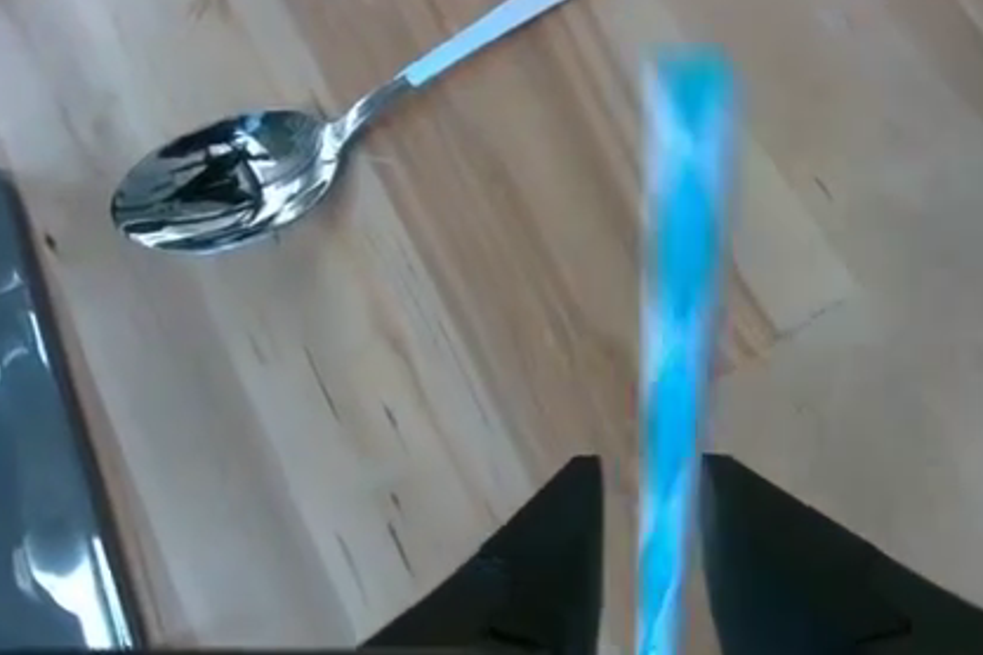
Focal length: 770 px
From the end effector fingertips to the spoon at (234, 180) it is 0.128 metres.
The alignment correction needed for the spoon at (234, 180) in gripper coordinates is 0.092 metres left and 0.035 metres up.
